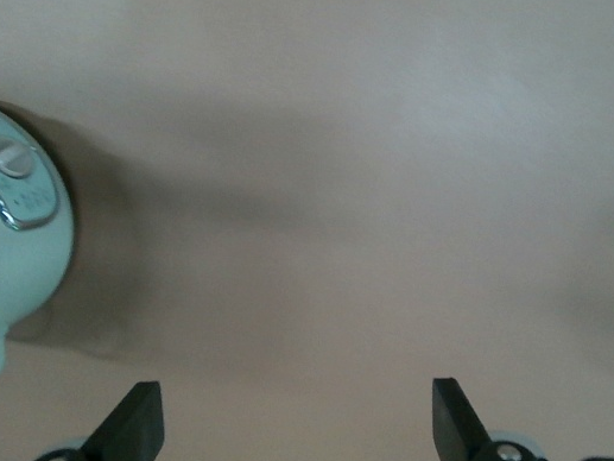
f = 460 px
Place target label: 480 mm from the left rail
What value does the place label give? 480 mm
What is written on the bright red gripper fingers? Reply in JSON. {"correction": "The gripper fingers are black, not bright red", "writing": "none visible"}
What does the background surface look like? Plain, smooth and beige-grey
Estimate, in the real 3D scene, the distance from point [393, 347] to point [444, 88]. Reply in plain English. The real-world distance between point [393, 347] and point [444, 88] is approximately 27.8 cm.
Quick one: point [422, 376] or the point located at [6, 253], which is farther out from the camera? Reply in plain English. Given the point located at [6, 253] and point [422, 376], the farther one from the lens is point [422, 376].
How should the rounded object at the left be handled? Grip it gently, avoiding the knob
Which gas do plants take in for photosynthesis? Carbon dioxide
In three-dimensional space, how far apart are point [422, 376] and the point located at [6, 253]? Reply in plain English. The real-world distance between point [422, 376] and the point located at [6, 253] is approximately 42.0 cm.
